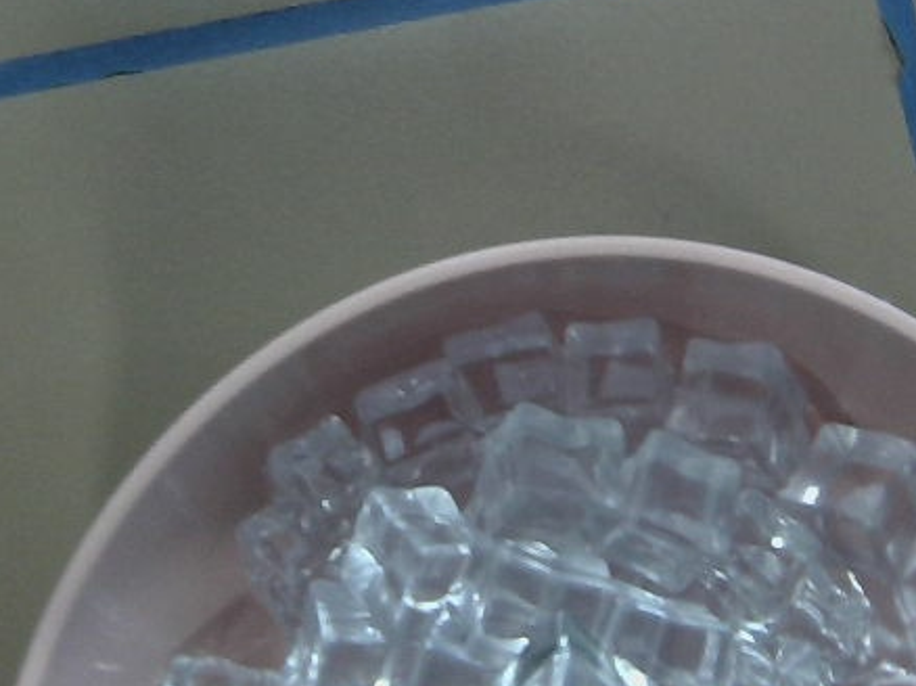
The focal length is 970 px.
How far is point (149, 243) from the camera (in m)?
0.26
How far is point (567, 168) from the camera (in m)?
0.26
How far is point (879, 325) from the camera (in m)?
0.17
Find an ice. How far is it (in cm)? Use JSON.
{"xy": [739, 402], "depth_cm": 20.1}
